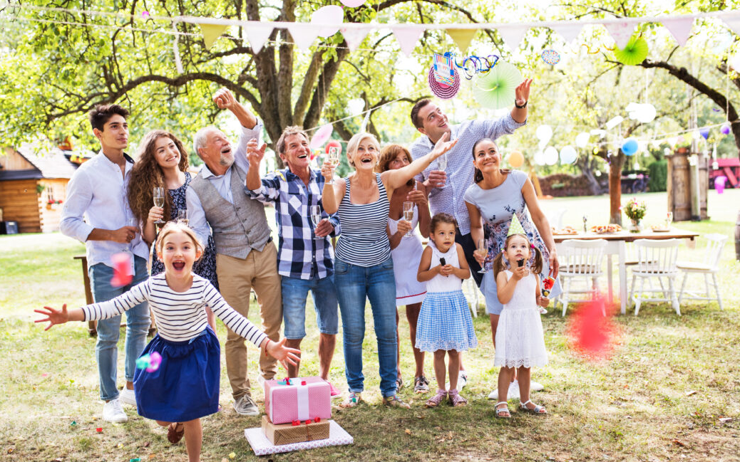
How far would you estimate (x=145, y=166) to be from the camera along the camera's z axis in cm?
380

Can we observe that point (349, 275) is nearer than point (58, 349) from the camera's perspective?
Yes

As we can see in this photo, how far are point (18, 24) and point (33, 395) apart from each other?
19.6m

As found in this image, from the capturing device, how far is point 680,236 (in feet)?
23.7

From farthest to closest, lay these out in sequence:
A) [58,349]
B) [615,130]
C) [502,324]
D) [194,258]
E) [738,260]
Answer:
[615,130], [738,260], [58,349], [502,324], [194,258]

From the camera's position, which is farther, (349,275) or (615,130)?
(615,130)

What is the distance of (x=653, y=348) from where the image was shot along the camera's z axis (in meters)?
5.45

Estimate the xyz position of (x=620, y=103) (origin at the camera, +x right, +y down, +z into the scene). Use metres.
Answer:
(7.23, -3.68, 17.46)

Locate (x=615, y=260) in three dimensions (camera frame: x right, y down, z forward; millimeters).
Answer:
(4590, 559, 11307)

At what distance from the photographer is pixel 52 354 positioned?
589 cm

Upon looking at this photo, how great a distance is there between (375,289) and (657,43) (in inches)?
505

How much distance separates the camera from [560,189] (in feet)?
119

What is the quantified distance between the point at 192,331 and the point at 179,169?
1.48 meters

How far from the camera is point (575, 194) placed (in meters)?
36.2

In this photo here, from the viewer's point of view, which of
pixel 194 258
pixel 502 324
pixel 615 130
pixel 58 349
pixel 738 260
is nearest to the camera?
pixel 194 258

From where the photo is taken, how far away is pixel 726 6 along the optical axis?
771 cm

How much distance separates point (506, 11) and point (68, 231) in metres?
9.34

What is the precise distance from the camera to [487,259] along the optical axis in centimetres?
400

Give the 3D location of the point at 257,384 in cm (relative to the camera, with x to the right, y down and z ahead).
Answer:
(-89, 122, 484)

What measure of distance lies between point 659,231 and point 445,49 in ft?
15.1

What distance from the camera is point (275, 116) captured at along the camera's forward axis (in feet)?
30.8

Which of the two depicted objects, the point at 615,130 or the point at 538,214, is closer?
the point at 538,214

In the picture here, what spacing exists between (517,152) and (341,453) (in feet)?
22.7
